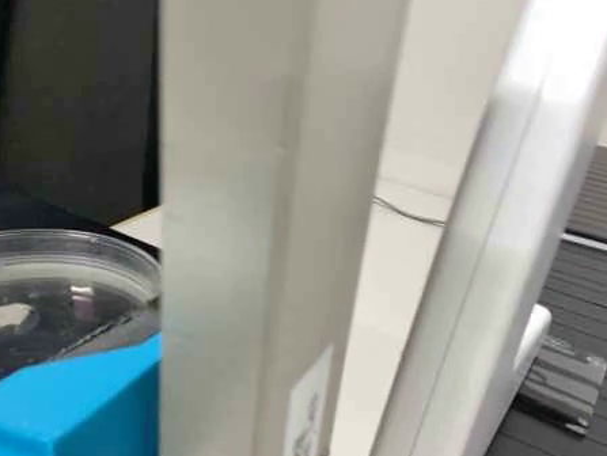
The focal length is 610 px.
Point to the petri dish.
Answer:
[12, 261]

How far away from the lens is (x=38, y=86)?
584mm

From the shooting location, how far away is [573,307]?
12.08 inches

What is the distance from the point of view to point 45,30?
570 millimetres

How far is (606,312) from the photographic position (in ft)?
1.010

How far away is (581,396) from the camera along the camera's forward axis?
9.52 inches

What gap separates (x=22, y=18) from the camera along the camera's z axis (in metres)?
0.564
